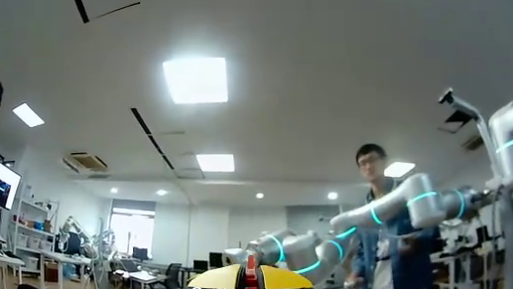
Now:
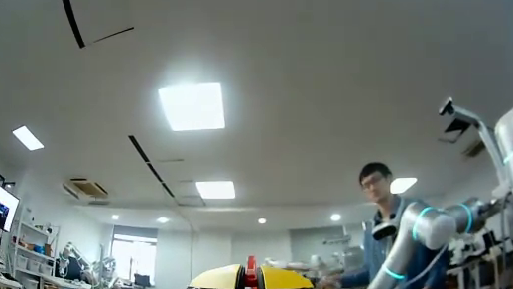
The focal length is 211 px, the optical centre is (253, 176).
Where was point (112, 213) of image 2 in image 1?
[111, 186]
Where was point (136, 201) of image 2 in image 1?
[136, 173]
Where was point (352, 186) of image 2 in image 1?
[349, 164]
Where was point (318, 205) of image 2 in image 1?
[315, 181]
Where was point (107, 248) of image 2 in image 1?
[106, 222]
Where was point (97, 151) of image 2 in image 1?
[99, 124]
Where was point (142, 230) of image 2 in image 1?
[140, 203]
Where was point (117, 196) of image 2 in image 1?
[117, 169]
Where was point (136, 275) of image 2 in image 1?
[134, 248]
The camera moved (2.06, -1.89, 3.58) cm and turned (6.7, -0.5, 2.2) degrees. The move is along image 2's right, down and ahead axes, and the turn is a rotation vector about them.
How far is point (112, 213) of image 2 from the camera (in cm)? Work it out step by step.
In image 1: (111, 186)
Lens distortion: too large to triangulate
Depth by eye ≈ 419.9 cm
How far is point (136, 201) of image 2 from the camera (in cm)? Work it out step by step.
In image 1: (136, 173)
Lens distortion: too large to triangulate
Depth by eye ≈ 384.2 cm
